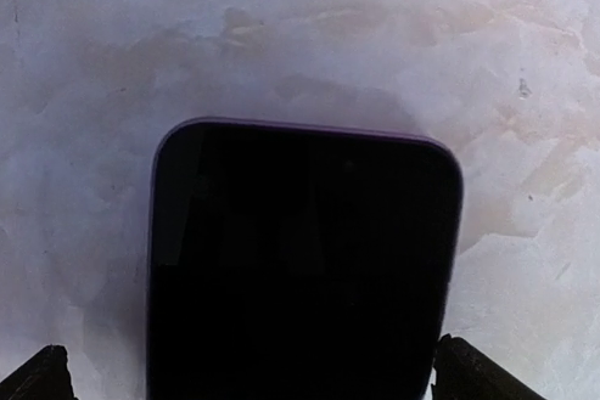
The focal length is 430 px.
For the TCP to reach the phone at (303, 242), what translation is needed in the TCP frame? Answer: 0.011 m right, then 0.030 m up, then 0.013 m forward.
